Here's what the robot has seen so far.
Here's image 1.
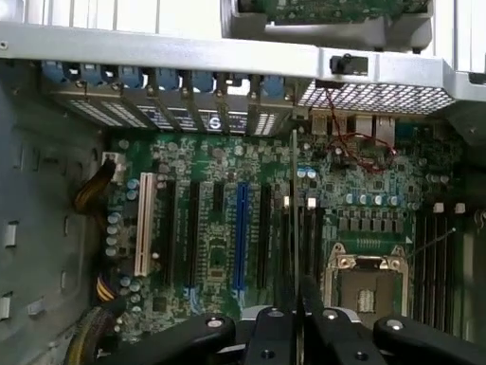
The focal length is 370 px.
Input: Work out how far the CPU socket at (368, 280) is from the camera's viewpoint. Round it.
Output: 33 cm
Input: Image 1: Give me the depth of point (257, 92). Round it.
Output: 23 cm
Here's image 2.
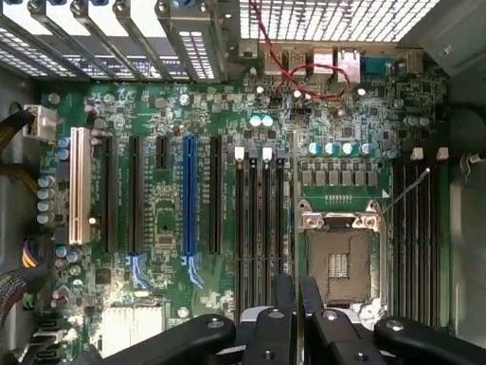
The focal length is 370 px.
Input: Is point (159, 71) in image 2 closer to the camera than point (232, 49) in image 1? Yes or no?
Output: no
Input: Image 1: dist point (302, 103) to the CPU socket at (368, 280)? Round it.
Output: 17 cm
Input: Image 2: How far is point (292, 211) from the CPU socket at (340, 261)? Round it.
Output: 5 cm
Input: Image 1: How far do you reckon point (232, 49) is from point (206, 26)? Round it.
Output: 19 cm
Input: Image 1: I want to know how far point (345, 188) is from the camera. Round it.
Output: 34 cm
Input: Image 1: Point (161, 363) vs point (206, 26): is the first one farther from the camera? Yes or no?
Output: no
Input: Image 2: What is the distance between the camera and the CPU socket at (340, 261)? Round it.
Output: 29 cm
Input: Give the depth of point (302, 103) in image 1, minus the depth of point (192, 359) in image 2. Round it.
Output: 20 cm
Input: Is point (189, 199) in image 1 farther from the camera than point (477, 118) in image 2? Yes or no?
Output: yes
